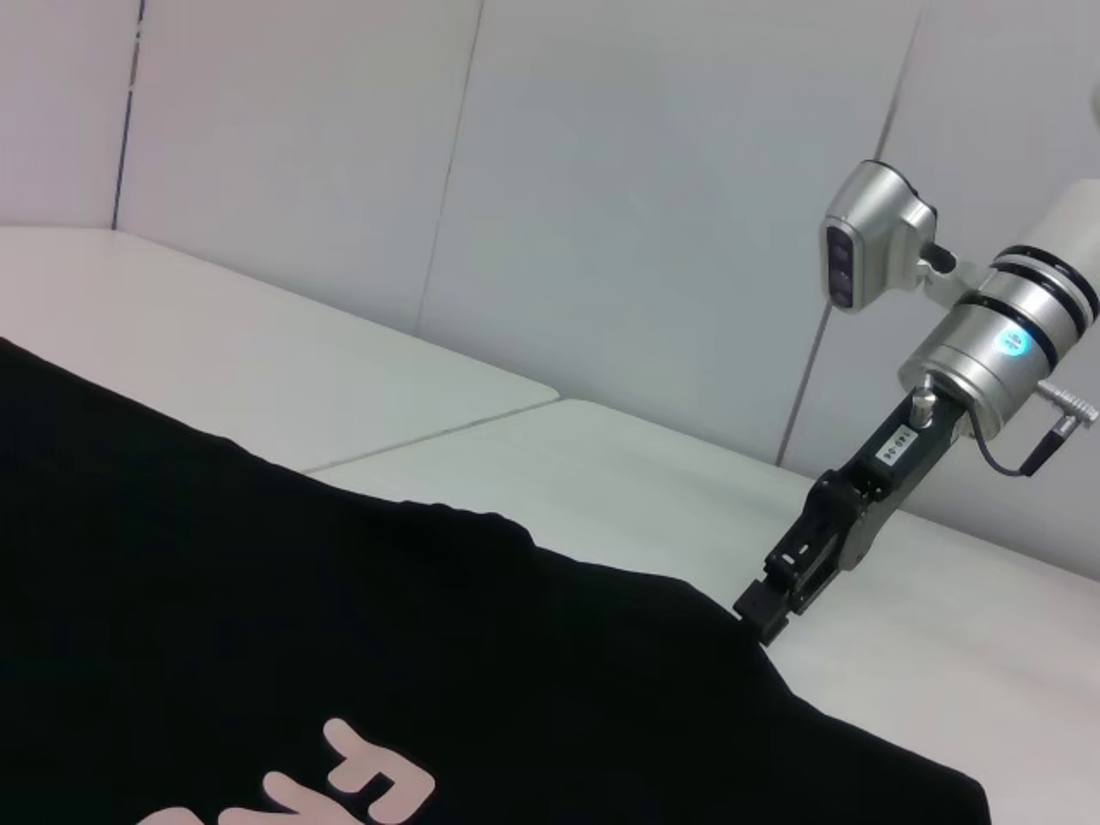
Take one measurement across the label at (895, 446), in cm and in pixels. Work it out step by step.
Real size ≈ 2.2 cm
Endpoints: (881, 462), (910, 430)
Size in pixels = √((910 − 881)² + (462 − 430)²) = 43 px
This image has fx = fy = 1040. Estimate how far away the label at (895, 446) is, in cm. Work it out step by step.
Depth = focal length × real size / size in pixels = 1040 × 2.2 / 43 = 53.2 cm
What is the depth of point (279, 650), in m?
0.42
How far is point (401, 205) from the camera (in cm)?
99.6
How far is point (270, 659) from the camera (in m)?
0.41
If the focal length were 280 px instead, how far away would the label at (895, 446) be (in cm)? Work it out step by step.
Depth = focal length × real size / size in pixels = 280 × 2.2 / 43 = 14.3 cm
